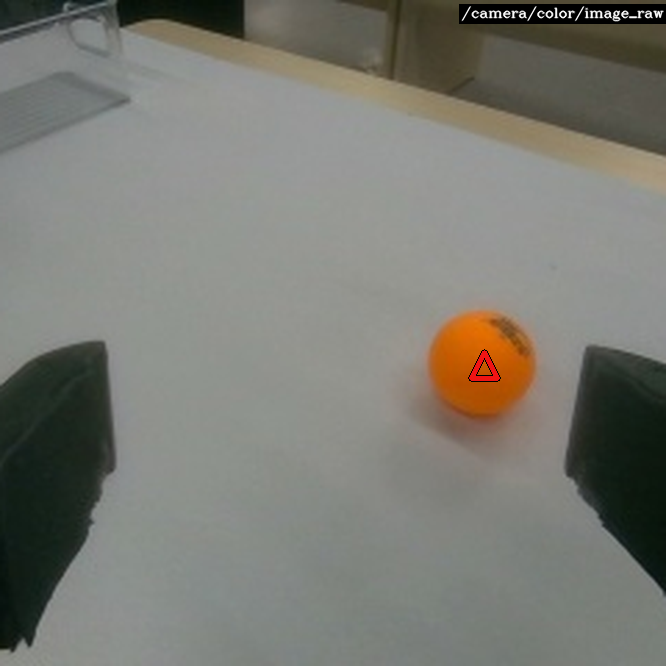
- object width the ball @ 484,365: 1.5 in
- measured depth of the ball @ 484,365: 8.7 in
